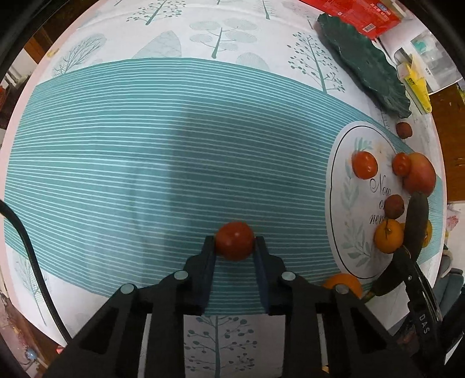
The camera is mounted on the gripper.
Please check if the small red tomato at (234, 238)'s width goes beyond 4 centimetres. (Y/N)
N.
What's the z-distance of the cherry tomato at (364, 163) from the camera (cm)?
Roughly 13.8 centimetres.
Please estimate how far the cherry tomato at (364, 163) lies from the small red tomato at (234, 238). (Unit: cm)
My estimate is 14.4 centimetres.
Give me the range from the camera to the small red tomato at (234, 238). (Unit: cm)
Looks like 10.9 centimetres.
